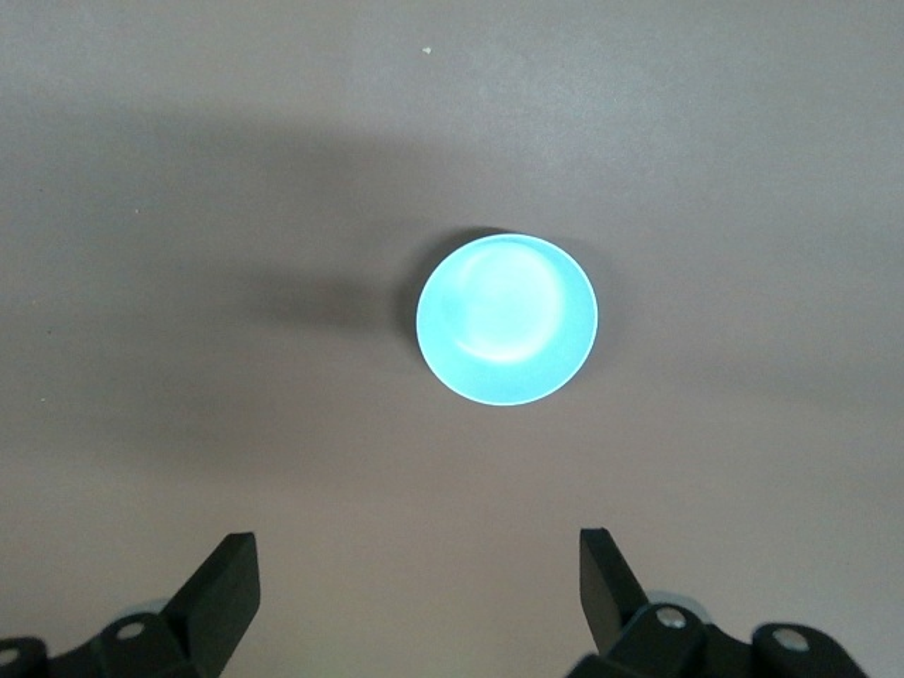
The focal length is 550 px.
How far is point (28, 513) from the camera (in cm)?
46.1
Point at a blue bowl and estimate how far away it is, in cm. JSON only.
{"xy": [506, 307], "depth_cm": 39.7}
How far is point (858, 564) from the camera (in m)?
0.485
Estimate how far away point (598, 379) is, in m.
0.421
